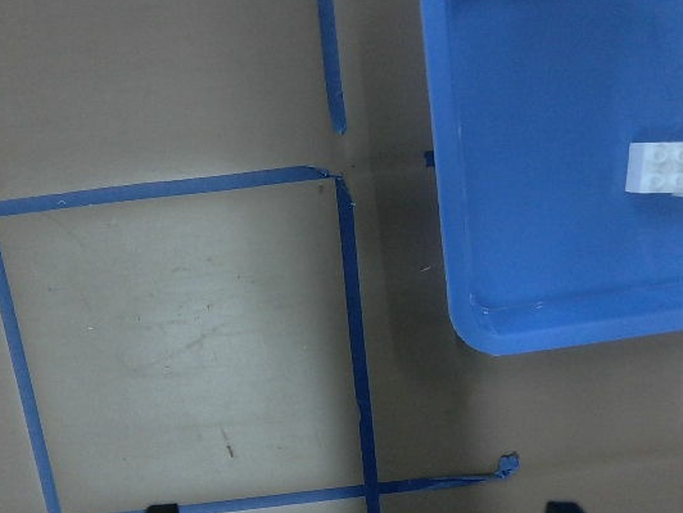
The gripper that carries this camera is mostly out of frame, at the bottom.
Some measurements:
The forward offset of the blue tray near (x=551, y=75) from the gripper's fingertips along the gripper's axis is 10 in.
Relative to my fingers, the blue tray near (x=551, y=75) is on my right.
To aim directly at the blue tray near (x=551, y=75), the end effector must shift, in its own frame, up.
